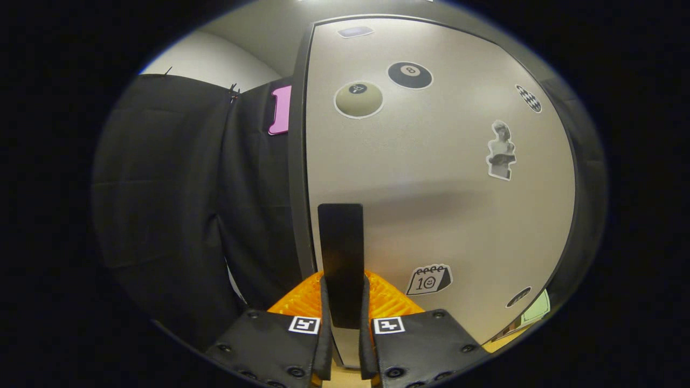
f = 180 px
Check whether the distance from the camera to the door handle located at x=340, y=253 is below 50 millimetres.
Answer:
No.
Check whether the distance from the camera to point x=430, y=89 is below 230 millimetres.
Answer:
Yes.
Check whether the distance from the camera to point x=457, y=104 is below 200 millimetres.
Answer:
Yes.
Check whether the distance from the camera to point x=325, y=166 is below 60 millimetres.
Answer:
No.
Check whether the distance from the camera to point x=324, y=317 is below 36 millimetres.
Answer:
No.
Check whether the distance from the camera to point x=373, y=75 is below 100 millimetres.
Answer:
No.
